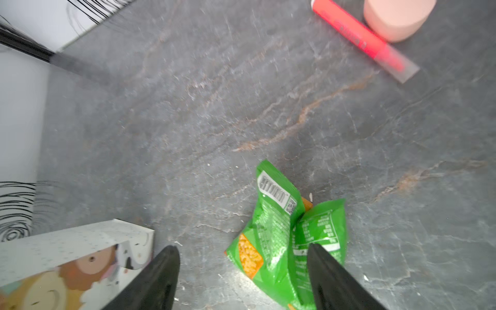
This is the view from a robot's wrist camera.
(1) Which way, and how far, should the hand shift sideways to be centered on the green packet at <267, 251>? (Unit: inches) Answer in JSON. Use signs: + is right.
Solution: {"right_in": 0.8}
(2) Quick check: fingertips to the green packet at <267, 251>, along the approach axis, how far? (Unit: inches) Answer in JSON.
Solution: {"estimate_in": 1.4}
